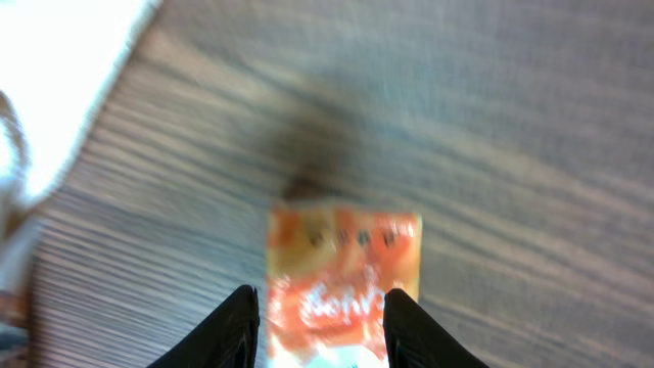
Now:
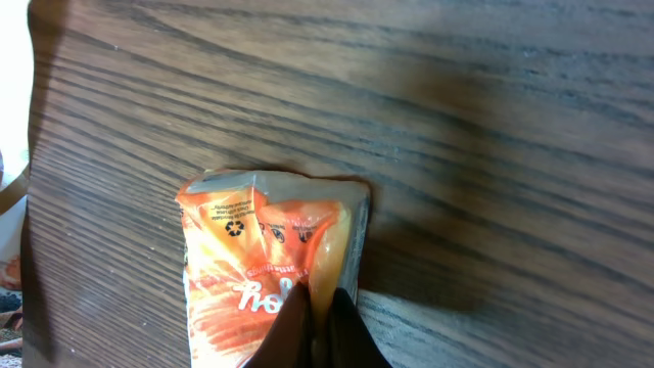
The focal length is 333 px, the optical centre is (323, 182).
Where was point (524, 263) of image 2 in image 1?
[513, 261]
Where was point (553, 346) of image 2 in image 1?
[527, 314]
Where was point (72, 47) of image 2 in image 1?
[147, 77]
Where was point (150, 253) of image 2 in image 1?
[204, 272]
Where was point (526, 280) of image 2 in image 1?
[514, 272]
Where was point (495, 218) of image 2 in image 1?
[498, 232]
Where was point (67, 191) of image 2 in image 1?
[107, 214]
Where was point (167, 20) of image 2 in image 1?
[261, 72]
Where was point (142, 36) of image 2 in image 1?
[232, 80]
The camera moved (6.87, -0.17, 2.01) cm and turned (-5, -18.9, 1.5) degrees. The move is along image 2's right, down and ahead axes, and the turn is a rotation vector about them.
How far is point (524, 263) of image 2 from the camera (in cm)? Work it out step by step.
Same point in image 1: (513, 261)
Lens distortion: small
Corrected for the turn = (513, 261) rotated by (5, 18.9, -1.5) degrees = (697, 242)
Shift in x = 697 - 524 = 173 px
Pixels from centre = 697 - 323 = 374 px
Depth = (focal length * move right - pixels from centre * move ahead) / shift = (333 * 6.87 - 374 * 2.01) / 173 = (2287.71 - 751.74) / 173 = 1535.97 / 173 = 8.9 cm
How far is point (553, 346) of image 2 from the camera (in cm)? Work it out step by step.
Same point in image 1: (527, 314)
Lens distortion: small
Corrected for the turn = (527, 314) rotated by (5, 18.9, -1.5) degrees = (717, 310)
Shift in x = 717 - 553 = 164 px
Pixels from centre = 717 - 323 = 394 px
Depth = (focal length * move right - pixels from centre * move ahead) / shift = (333 * 6.87 - 394 * 2.01) / 164 = (2287.71 - 791.94) / 164 = 1495.77 / 164 = 9.1 cm
